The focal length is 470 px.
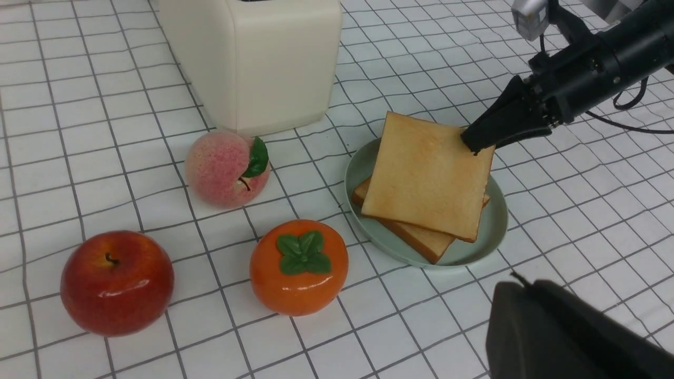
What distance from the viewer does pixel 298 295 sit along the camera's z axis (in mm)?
381

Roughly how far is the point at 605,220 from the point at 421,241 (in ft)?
0.920

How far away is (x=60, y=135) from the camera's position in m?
0.501

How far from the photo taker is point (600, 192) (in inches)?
24.67

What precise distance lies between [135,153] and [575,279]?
49.8cm

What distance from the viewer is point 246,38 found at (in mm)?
414

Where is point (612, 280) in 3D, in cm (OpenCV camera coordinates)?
(30.5, 9.6, 53.8)

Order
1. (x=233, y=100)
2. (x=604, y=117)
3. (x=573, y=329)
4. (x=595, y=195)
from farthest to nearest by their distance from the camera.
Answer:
(x=604, y=117), (x=595, y=195), (x=233, y=100), (x=573, y=329)

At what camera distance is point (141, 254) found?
0.360 m

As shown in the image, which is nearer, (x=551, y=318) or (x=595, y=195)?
(x=551, y=318)

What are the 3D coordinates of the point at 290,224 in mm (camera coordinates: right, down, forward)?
(-44, 26, 417)

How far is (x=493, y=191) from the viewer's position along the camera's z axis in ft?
1.767

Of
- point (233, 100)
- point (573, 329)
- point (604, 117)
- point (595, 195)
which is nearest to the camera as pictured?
point (573, 329)

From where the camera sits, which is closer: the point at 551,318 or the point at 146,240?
the point at 551,318

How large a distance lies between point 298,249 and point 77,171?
0.248 m

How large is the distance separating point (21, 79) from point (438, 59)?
1.813 ft

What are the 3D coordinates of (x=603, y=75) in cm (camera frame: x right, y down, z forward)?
(21.5, -9.8, 39.1)

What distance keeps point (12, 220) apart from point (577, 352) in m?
0.481

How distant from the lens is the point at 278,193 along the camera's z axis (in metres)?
0.513

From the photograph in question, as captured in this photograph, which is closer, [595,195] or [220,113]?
[220,113]

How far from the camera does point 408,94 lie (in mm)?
662

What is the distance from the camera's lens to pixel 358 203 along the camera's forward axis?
0.505m

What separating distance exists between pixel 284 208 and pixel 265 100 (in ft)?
0.373
